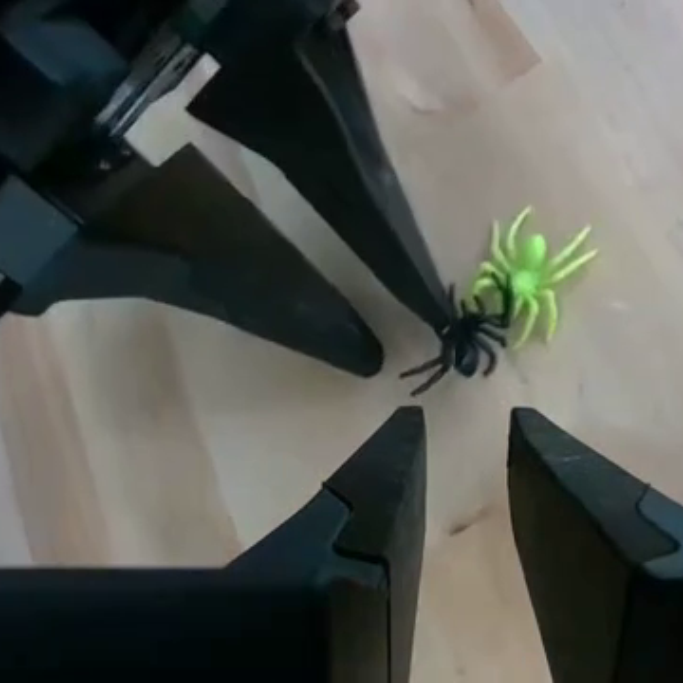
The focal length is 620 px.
Question: Suppose the gripper slides to the right. Is it moving away from the tiny yellow-green plastic spider located at x=518, y=264? (Y/N)
Answer: N

Question: Can you tell me whether the gripper should move up or down in the image to get away from the tiny yellow-green plastic spider located at x=518, y=264?
Answer: down

Question: left or right: which way should the small black plastic spider located at x=463, y=344 move to be centred horizontally in the shot?
Answer: left

